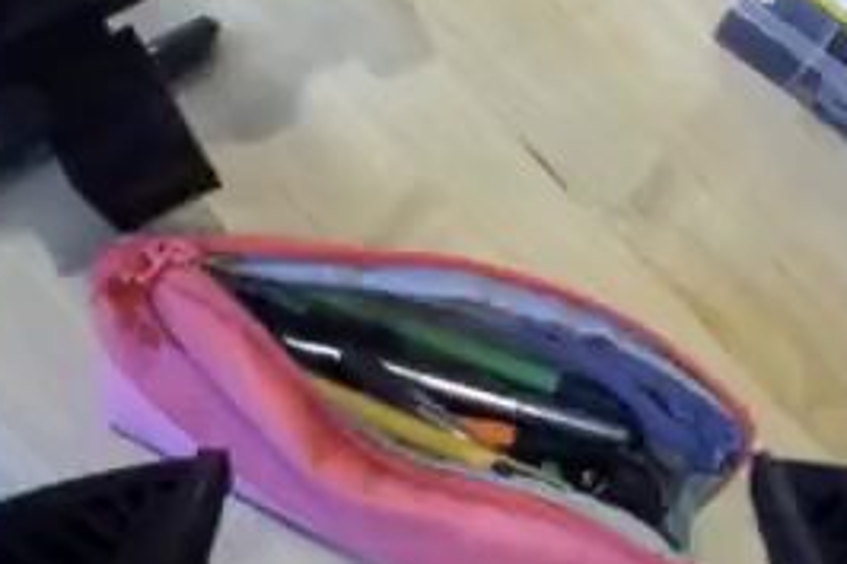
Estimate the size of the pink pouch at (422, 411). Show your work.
Real span: about 22.2 cm
Edges: (92, 302), (703, 505)
Span in pixels = sqrt((703 - 92)^2 + (505 - 302)^2) = 644 px
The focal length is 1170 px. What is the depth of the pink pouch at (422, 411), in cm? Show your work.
Distance from the camera = focal length * real span / span in pixels = 1170 * 22.2 / 644 = 40.3 cm
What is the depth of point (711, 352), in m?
0.483
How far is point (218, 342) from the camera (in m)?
0.354
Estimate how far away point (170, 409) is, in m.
0.395
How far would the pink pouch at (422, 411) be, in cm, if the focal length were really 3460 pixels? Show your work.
Distance from the camera = focal length * real span / span in pixels = 3460 * 22.2 / 644 = 119.3 cm
